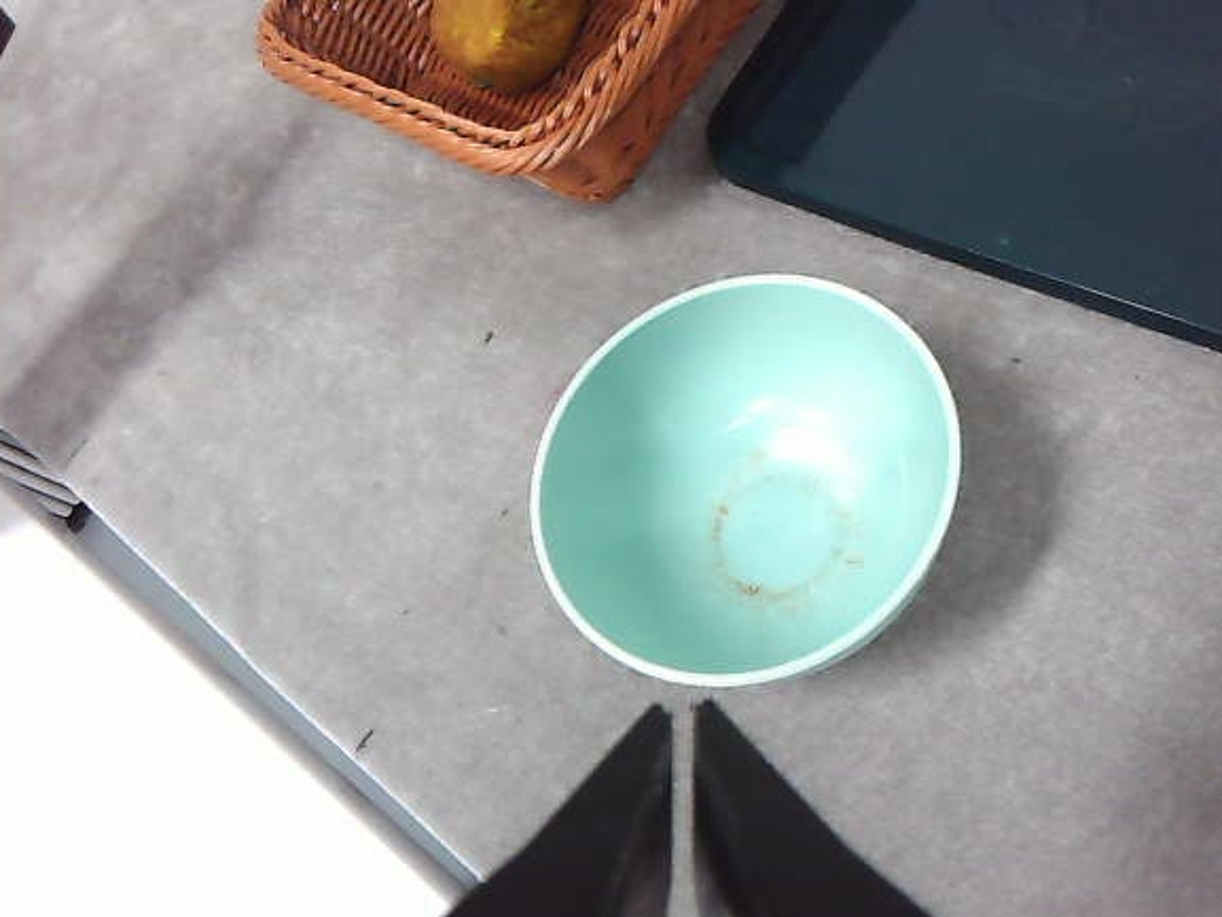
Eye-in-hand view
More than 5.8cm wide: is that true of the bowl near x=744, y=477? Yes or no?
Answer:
Yes.
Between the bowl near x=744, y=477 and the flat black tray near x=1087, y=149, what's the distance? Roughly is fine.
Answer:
Around 16cm.
